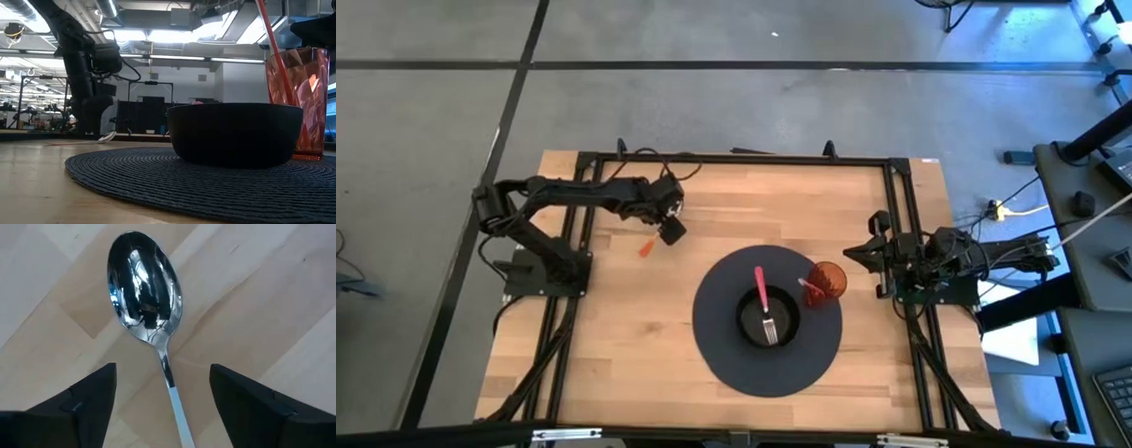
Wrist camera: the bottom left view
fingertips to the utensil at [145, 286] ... 0.05 m
